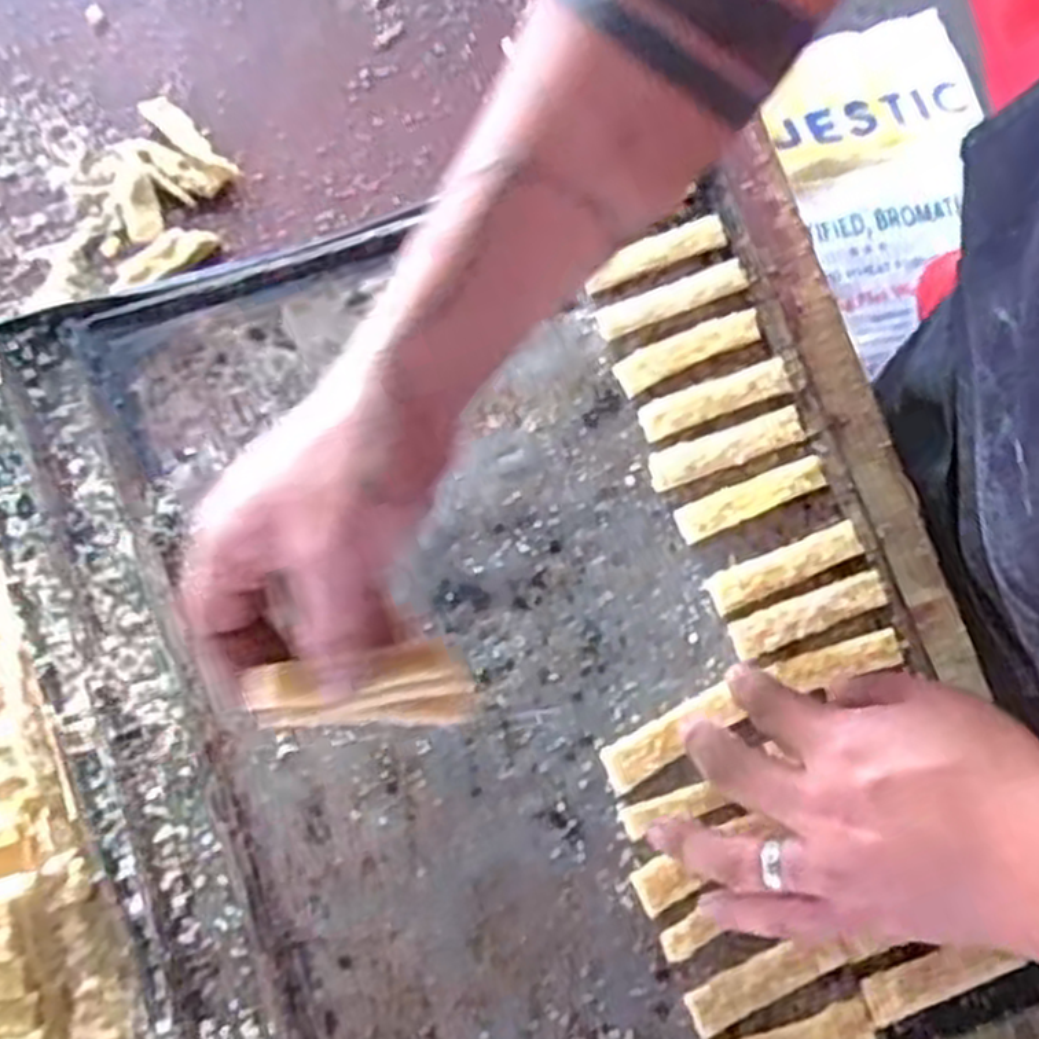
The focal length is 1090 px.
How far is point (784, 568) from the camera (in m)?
0.513
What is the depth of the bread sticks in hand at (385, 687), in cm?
44.2
